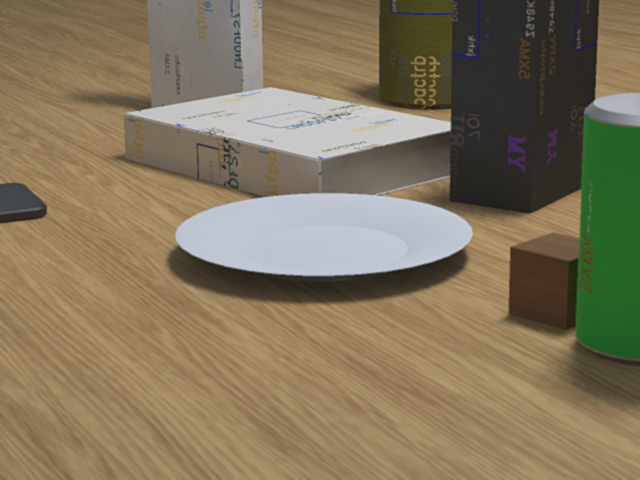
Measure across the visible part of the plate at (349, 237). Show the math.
Real size: about 17.3 cm
Endpoints: (176, 237), (470, 237)
Size in pixels = 470 - 176 = 294 px
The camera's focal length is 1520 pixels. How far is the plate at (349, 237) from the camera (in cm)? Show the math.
Distance = focal length * real size / size in pixels = 1520 * 17.3 / 294 = 89.4 cm
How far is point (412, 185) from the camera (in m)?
1.065
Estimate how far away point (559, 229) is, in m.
0.958
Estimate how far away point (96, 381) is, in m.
0.716
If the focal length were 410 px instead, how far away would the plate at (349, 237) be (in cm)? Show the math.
Distance = focal length * real size / size in pixels = 410 * 17.3 / 294 = 24.1 cm
